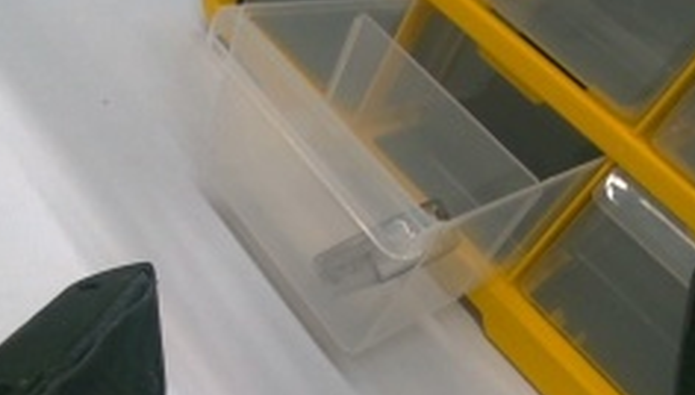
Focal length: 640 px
the drawer at column 375, row 196 vs the spot at column 637, row 346 nearer camera: The drawer at column 375, row 196
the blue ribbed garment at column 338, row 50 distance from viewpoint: Not visible
